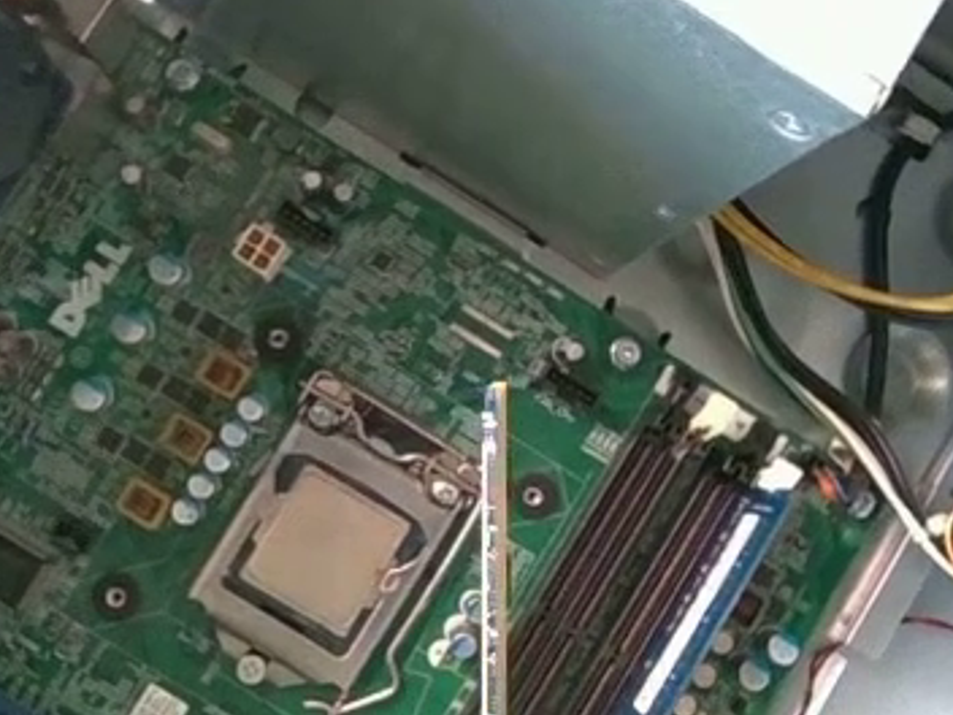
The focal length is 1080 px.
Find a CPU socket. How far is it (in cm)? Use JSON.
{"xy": [342, 534], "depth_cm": 26.3}
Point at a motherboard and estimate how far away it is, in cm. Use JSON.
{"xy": [106, 632], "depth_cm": 26.4}
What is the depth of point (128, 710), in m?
0.264
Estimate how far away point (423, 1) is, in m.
0.182
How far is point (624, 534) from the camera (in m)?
0.268
